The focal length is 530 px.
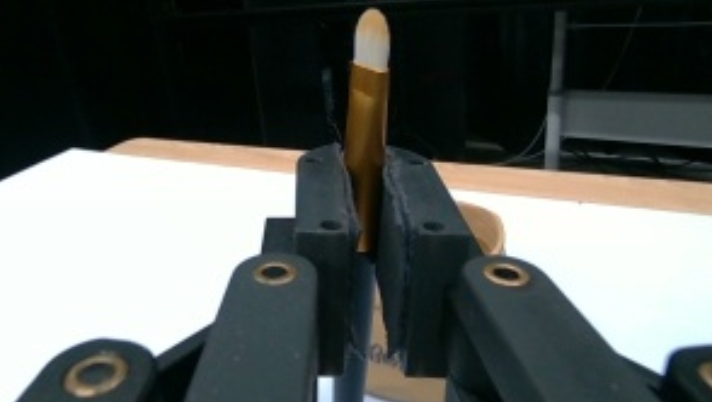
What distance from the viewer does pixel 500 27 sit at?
1.766m

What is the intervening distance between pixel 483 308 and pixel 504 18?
1.881 metres

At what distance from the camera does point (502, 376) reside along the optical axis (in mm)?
62

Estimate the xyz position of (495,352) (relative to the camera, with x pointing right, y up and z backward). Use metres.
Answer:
(0.016, -0.018, -0.064)

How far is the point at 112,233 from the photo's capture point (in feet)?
1.451

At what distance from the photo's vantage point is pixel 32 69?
4.146ft

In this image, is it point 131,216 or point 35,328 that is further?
point 131,216

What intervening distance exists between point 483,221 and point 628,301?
11.5 cm

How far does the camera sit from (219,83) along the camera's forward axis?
153.9cm

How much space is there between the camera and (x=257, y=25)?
132.2cm

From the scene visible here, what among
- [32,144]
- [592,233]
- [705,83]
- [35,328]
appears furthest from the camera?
[705,83]

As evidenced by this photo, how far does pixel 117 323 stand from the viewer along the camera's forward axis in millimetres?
331

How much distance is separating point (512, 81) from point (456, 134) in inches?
11.62

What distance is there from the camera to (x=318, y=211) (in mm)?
84

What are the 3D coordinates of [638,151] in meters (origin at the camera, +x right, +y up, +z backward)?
(1.033, 0.186, -2.009)

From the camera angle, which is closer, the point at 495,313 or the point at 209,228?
the point at 495,313

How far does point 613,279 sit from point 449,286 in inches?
10.99
